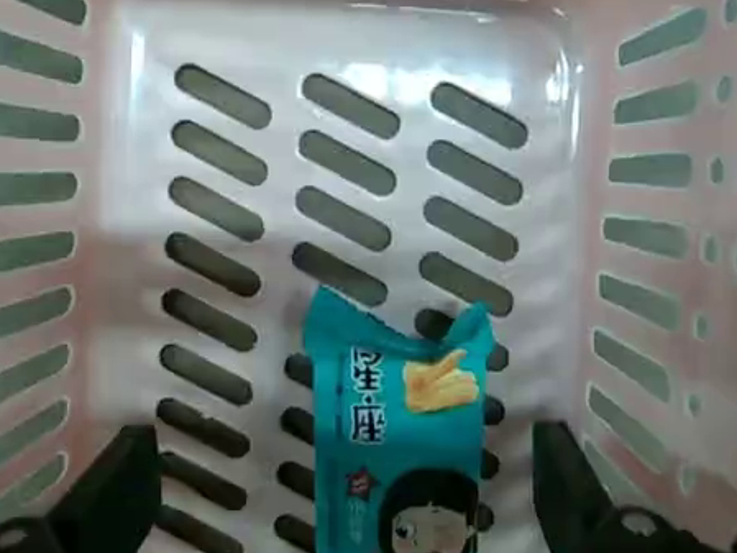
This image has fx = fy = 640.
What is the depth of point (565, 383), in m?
0.204
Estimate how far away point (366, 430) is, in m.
0.171
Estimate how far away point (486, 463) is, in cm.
21.0
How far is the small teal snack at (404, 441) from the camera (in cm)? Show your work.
Actual size ~ 4.6 cm
Edges: (315, 441), (483, 441)
Apparent size = 483 - 315 = 168 px
Distance from the camera = focal length * actual size / apparent size = 640 * 4.6 / 168 = 17.5 cm
